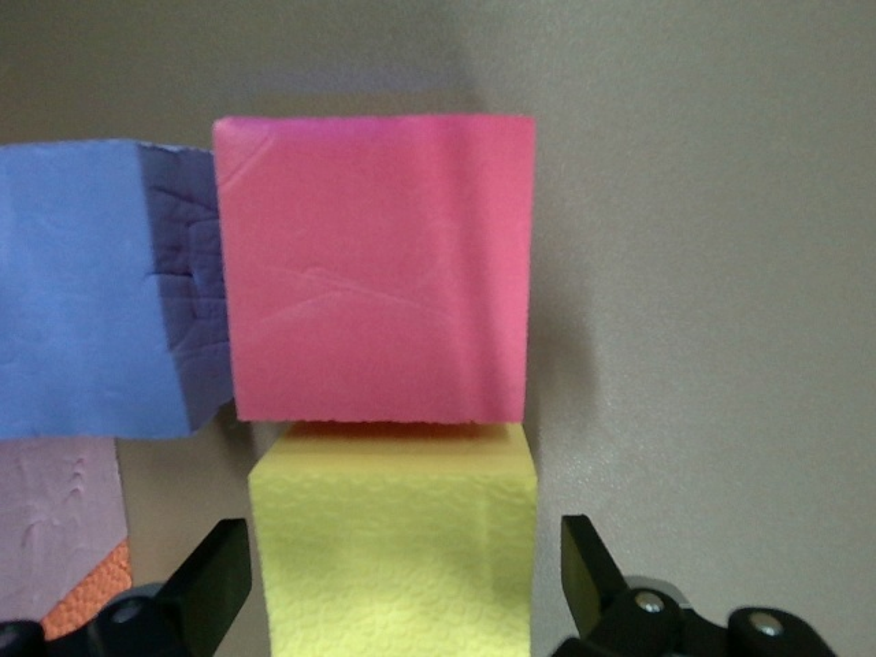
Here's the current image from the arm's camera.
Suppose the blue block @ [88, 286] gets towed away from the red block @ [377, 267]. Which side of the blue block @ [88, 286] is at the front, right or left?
left
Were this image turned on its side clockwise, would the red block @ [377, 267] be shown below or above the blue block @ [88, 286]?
below
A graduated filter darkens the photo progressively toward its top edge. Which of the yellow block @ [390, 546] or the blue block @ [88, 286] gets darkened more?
the blue block
